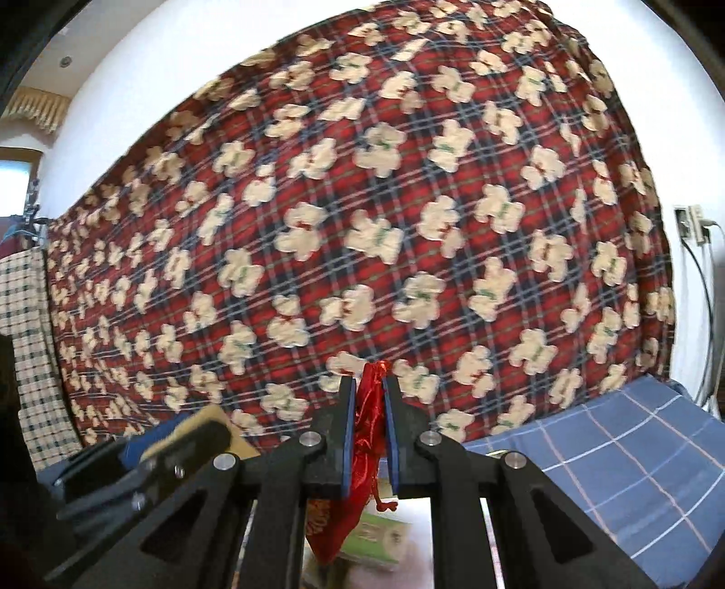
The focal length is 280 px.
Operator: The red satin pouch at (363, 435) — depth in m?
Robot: 0.107 meters
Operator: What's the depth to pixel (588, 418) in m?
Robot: 0.305 meters
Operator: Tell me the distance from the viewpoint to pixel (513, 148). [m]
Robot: 0.315 meters
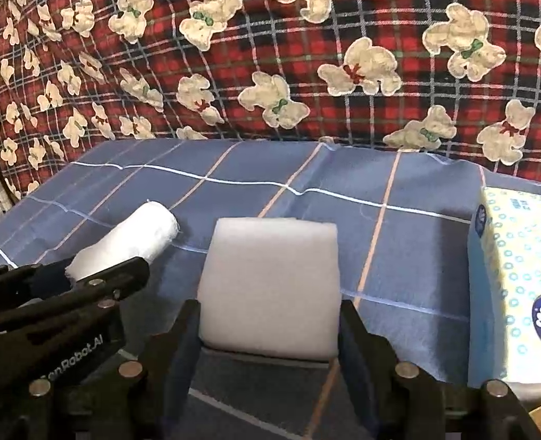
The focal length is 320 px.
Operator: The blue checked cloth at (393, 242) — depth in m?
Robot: 0.212 meters
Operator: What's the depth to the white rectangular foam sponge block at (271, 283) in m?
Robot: 0.117 meters
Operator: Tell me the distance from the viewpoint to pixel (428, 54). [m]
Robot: 0.225 meters
